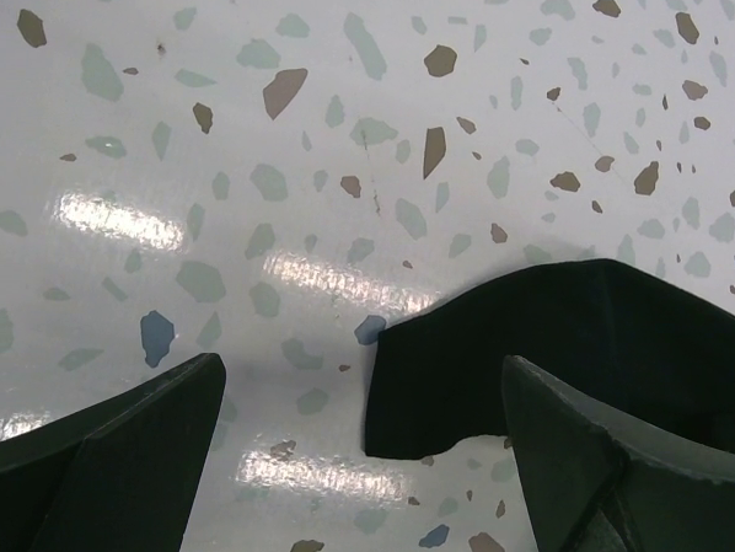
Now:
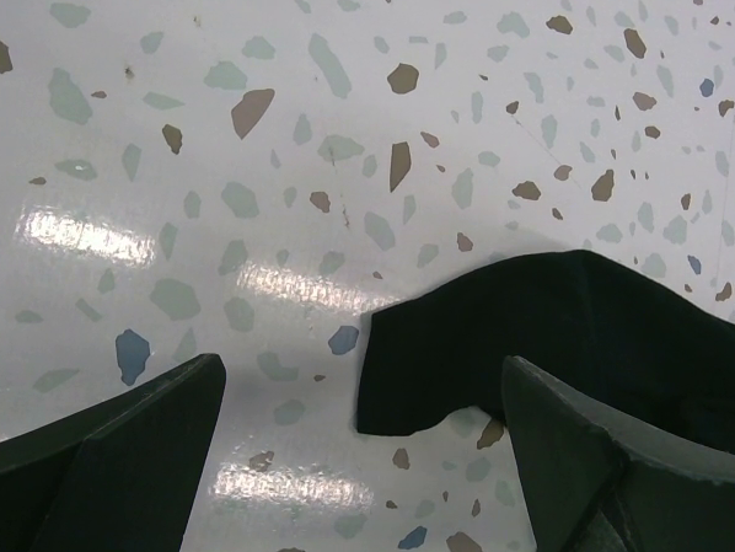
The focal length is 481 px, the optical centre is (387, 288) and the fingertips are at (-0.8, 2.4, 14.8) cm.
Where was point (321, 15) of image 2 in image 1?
out of view
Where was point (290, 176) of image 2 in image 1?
[321, 159]
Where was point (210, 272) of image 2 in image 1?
[237, 255]
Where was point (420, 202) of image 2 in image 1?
[454, 190]
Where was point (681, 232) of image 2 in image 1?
[729, 230]
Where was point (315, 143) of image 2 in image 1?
[347, 126]
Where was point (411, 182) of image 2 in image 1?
[445, 169]
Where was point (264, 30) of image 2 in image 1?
[299, 7]
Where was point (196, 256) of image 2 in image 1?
[223, 238]
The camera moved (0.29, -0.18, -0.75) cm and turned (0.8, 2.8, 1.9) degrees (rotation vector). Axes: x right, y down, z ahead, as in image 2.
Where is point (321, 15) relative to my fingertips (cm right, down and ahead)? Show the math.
Match in image 1: out of view, so can't triangulate
Depth ≈ 22.8 cm
Right of the camera ≈ -3.2 cm
Down from the camera ≈ -13.1 cm
Offset = (right, down, depth) − fingertips = (-3.2, -13.1, 22.8) − (-0.8, 2.4, 14.8) = (-2.4, -15.5, 8.0) cm
Between the fingers? no
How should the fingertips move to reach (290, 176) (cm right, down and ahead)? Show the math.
Match in image 1: (321, 159)
Lens distortion: small
Corrected for the turn = (321, 159) rotated by (-0.8, -2.8, -1.9) degrees = (293, 168)
Shift in y = 168 − 176 = -8 px, too small to triangulate
Depth ≈ 21.9 cm
Right of the camera = (x − centre x) × depth ÷ focal length = (290 − 387) × 21.9 ÷ 481 = -4.4 cm
Down from the camera = (y − centre y) × depth ÷ focal length = (176 − 288) × 21.9 ÷ 481 = -5.1 cm
Offset = (right, down, depth) − fingertips = (-4.4, -5.1, 21.9) − (-0.8, 2.4, 14.8) = (-3.6, -7.5, 7.1) cm
Between the fingers? no
